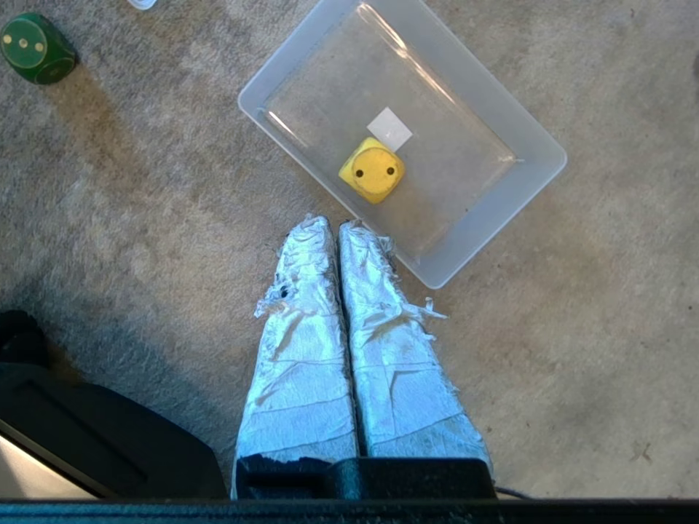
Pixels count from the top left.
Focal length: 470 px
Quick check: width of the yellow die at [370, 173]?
The yellow die at [370, 173]: about 2.1 inches.
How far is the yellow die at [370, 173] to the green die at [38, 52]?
Somewhere around 13.3 inches.
